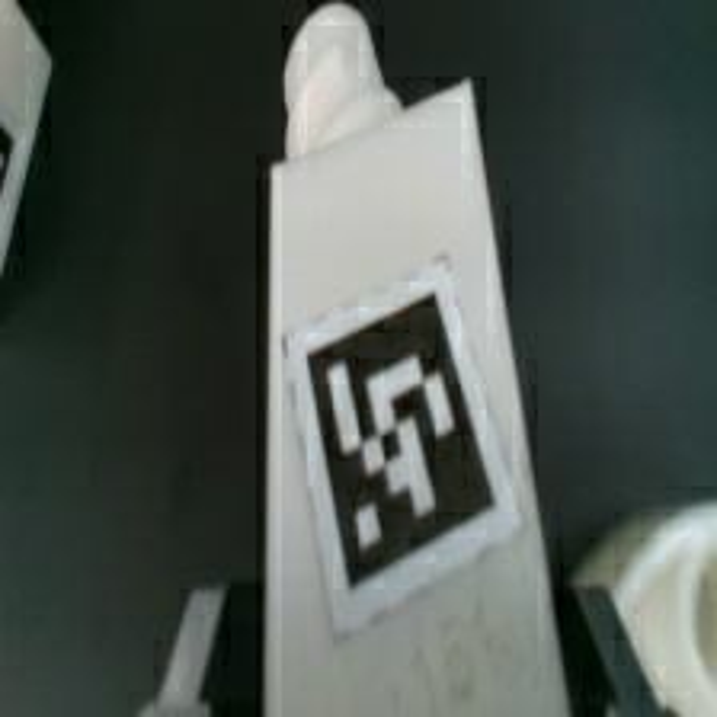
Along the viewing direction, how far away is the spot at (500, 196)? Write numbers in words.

eighteen centimetres

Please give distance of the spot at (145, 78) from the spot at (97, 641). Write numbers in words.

eleven centimetres

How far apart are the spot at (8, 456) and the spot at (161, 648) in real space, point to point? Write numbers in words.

six centimetres

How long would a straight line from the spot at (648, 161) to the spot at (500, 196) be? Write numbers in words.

five centimetres

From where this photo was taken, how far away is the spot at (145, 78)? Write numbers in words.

eighteen centimetres

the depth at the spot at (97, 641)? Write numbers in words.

sixteen centimetres

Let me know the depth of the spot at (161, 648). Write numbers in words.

sixteen centimetres

